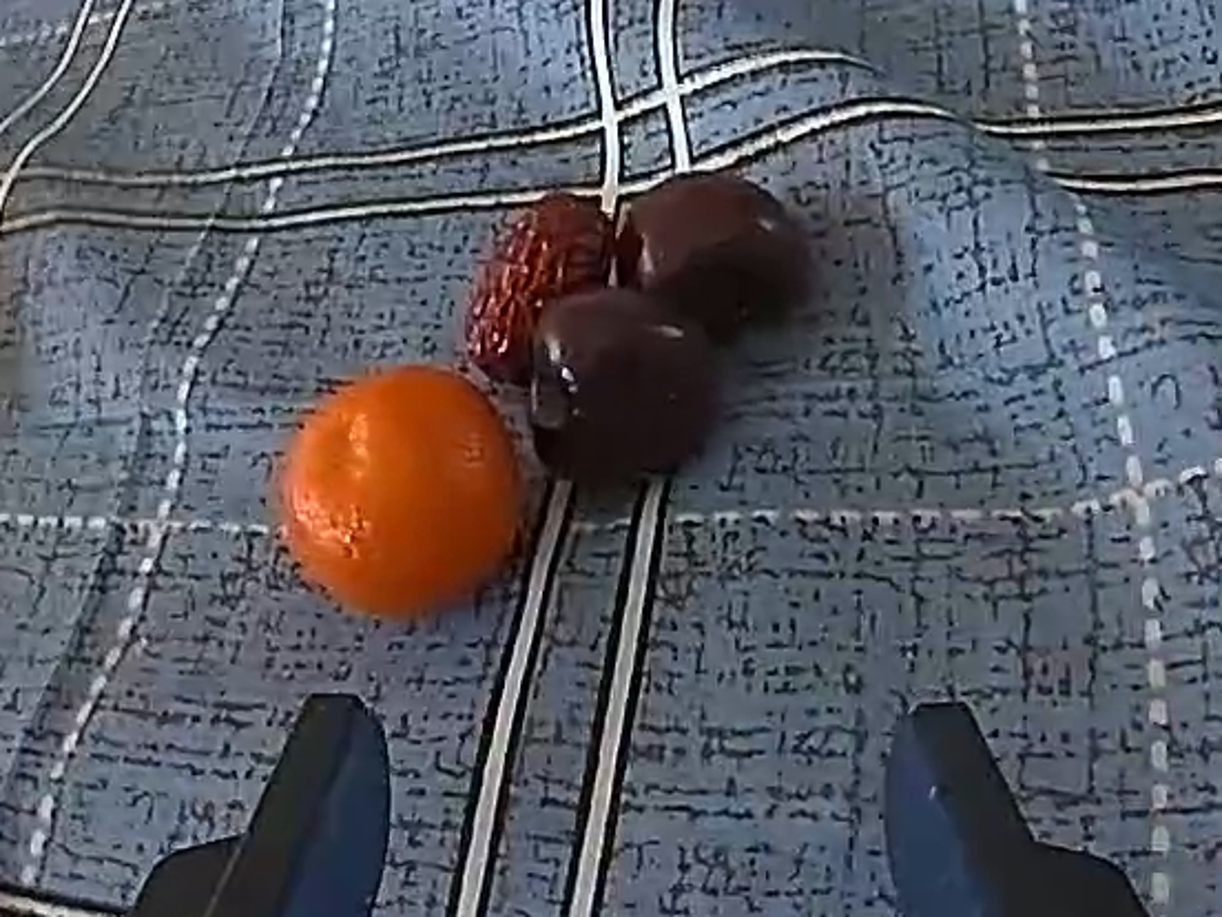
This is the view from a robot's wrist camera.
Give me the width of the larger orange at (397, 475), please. 3.4 cm
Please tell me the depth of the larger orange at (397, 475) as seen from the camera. 18.2 cm
